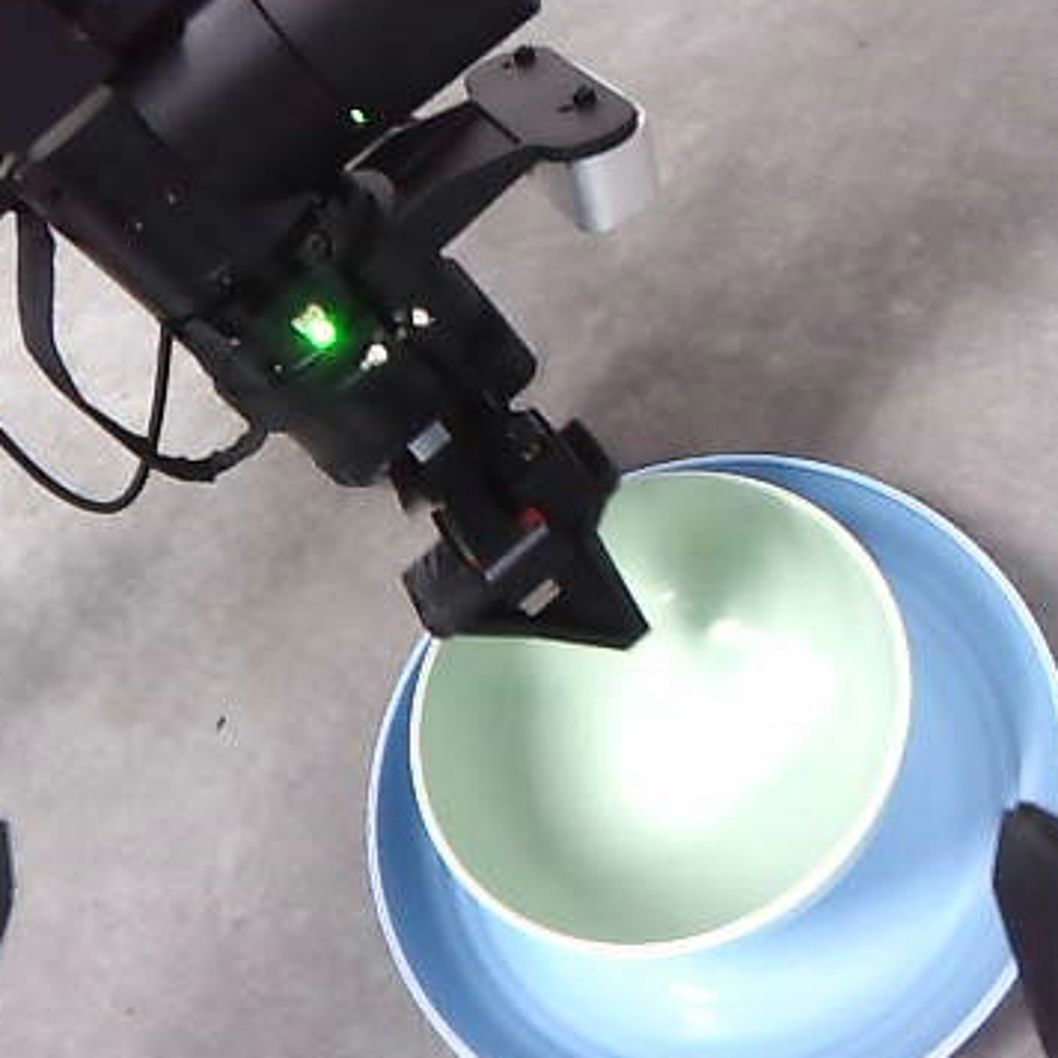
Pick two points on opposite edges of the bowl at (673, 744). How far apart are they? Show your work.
Actual size: about 13.5 cm
Edge pixels: (476, 900), (873, 559)
Apparent size = sqrt((873 - 476)^2 + (900 - 559)^2) = 523 px
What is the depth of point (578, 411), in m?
0.48
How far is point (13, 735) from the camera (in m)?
0.51
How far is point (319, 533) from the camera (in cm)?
49.6
